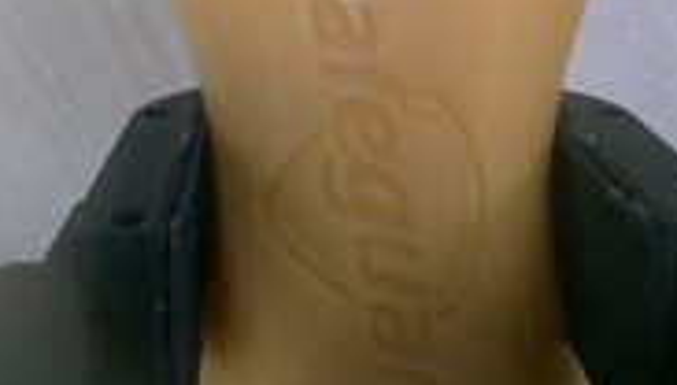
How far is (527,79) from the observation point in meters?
0.080

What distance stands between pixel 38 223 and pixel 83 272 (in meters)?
0.092

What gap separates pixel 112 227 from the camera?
0.070m

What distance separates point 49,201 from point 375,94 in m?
0.097

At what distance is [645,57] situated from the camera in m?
0.137

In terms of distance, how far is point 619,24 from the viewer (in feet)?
0.447

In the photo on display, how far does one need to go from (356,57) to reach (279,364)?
3.4 cm

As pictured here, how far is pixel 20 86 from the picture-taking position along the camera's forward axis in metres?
0.150

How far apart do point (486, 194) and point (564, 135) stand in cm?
1.3

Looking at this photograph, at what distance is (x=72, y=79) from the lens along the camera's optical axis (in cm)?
14.9

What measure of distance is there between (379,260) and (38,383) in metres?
0.036

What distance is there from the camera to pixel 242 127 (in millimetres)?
82

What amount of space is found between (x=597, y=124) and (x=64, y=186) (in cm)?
10.3

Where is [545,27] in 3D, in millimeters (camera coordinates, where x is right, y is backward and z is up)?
(21, -80, 17)

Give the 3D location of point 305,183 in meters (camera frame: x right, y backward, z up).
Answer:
(-0.003, -0.081, 0.001)

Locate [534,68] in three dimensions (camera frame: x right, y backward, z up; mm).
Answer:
(20, -81, 13)

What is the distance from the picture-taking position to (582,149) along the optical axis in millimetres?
85

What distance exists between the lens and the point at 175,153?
8.3cm
